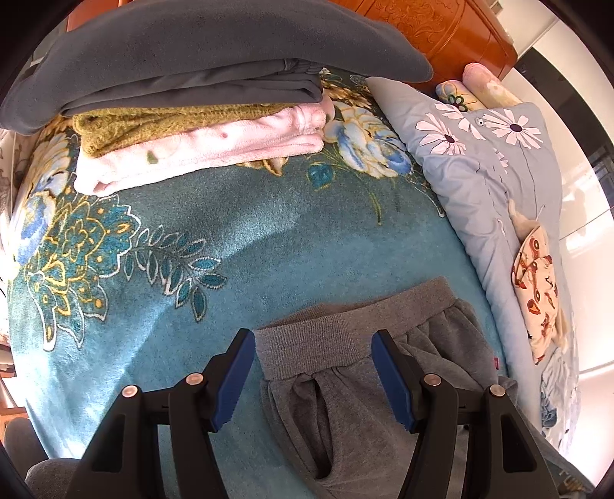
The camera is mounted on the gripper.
Q1. the surface at <416, 288> or the surface at <512, 270> nearer to camera
A1. the surface at <416, 288>

Q2. the surface at <436, 231> or the surface at <306, 343> nearer to camera
A2. the surface at <306, 343>

Q3. the surface at <274, 185> or the surface at <268, 440> nearer to camera
A3. the surface at <268, 440>

